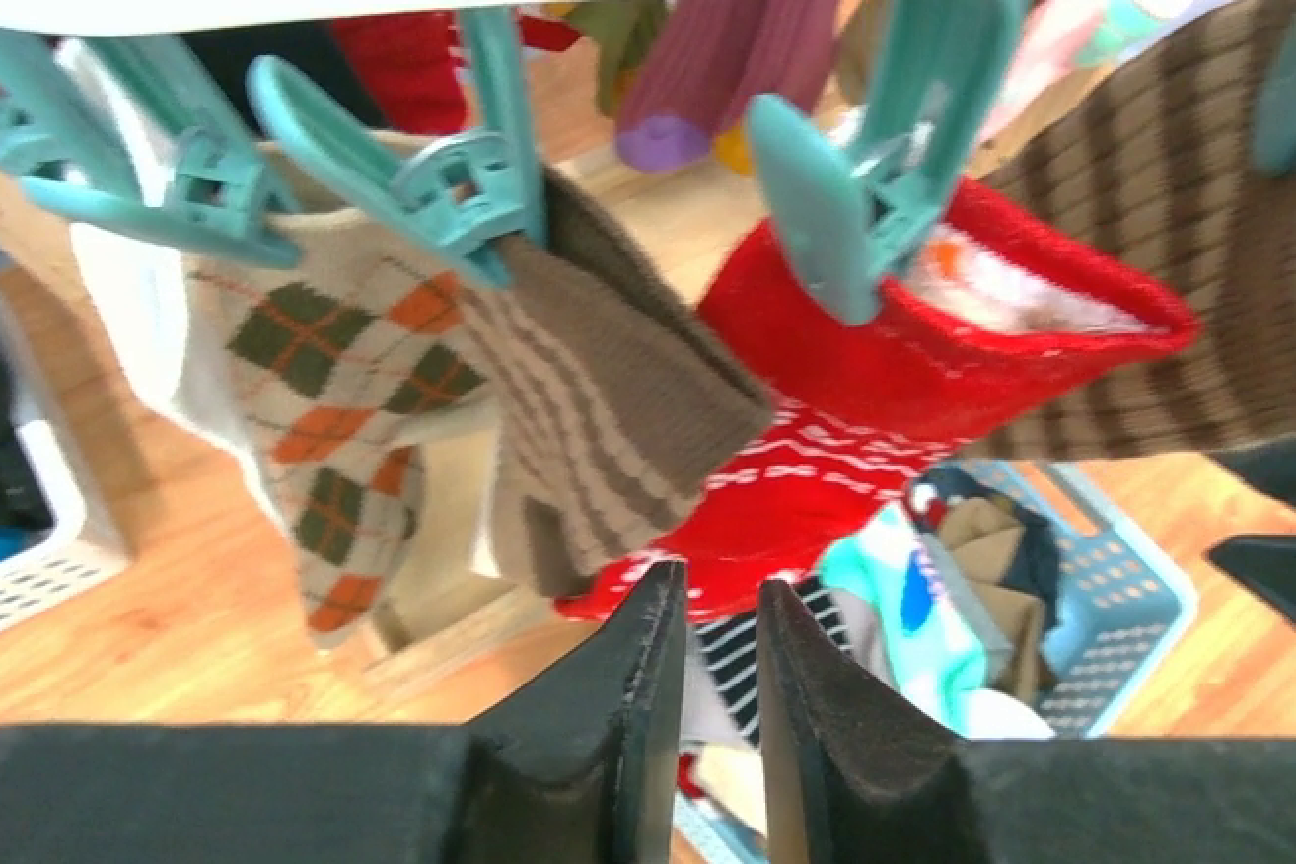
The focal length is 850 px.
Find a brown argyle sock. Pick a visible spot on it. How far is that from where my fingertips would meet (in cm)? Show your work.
Where the fingertips would meet: pixel (719, 588), depth ≈ 14.9 cm
Brown argyle sock: pixel (340, 326), depth ≈ 21.1 cm
Forward = object depth - fingertip depth = 21.1 - 14.9 = 6.2 cm
Right of the fingertips ≈ -9.5 cm
Down from the fingertips ≈ -5.7 cm
Straight-line distance = √(forward² + right² + down²) = √(6.2² + (-9.5)² + (-5.7)²) = 12.7 cm
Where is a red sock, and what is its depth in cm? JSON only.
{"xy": [902, 385], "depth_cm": 15.5}
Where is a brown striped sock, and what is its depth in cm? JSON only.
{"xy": [1275, 247], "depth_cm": 12.4}
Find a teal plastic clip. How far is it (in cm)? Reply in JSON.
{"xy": [454, 196], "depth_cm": 13.1}
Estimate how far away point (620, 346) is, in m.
0.149
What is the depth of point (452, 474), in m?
0.510
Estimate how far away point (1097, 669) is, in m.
0.495
